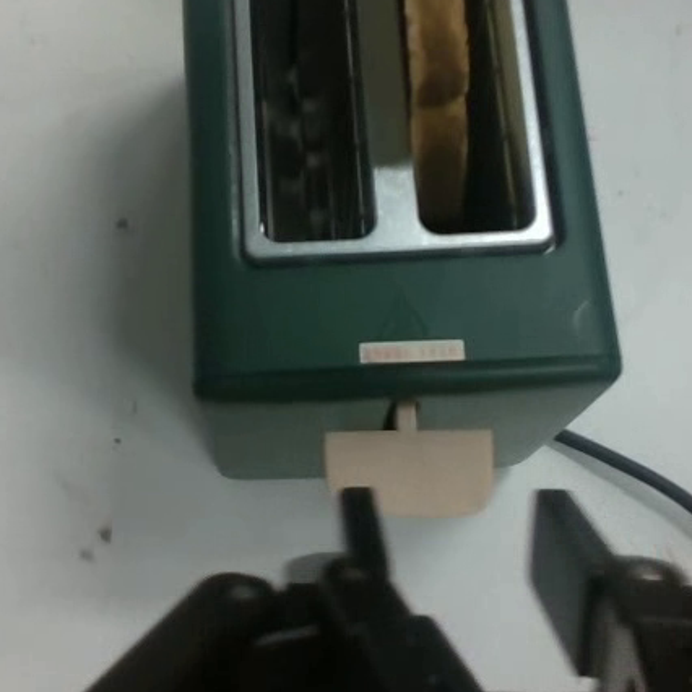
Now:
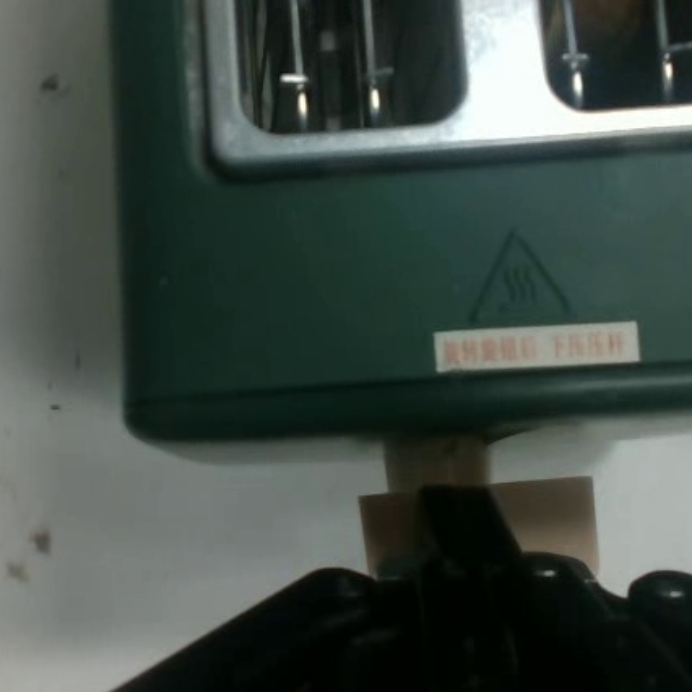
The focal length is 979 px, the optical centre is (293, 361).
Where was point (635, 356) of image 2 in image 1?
[463, 357]
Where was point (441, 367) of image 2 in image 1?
[362, 361]
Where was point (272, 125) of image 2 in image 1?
[275, 238]
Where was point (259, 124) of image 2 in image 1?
[268, 237]
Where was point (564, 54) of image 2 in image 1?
[430, 206]
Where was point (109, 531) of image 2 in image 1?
[153, 528]
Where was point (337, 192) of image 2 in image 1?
[309, 272]
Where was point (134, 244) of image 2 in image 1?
[202, 297]
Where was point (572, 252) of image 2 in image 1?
[431, 305]
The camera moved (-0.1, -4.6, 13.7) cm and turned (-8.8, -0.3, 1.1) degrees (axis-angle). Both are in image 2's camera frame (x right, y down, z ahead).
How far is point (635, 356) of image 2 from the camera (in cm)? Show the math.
Match in image 1: (463, 357)
Lens distortion: small
With the camera's turn undone = (463, 357) rotated by (8.8, 0.3, -1.1) degrees = (469, 202)
Shift in x = 469 - 635 = -166 px
Pixels from centre = 469 - 293 = 176 px
Depth = (focal length * move right - pixels from centre * move ahead) / shift = (979 * (-0.1) - 176 * 13.7) / (-166) = (-97.9 - 2411.2) / (-166) = -2509.1 / (-166) = 15.1 cm
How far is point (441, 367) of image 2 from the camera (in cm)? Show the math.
Match in image 1: (362, 361)
Lens distortion: small
With the camera's turn undone = (362, 361) rotated by (8.8, 0.3, -1.1) degrees = (367, 208)
Shift in y = 208 - 367 = -159 px
Pixels from centre = 208 - 361 = -153 px
Depth = (focal length * move down - pixels from centre * move ahead) / shift = (979 * (-4.6) - (-153) * 13.7) / (-159) = (-4503.4 - (-2096.1)) / (-159) = -2407.3 / (-159) = 15.1 cm
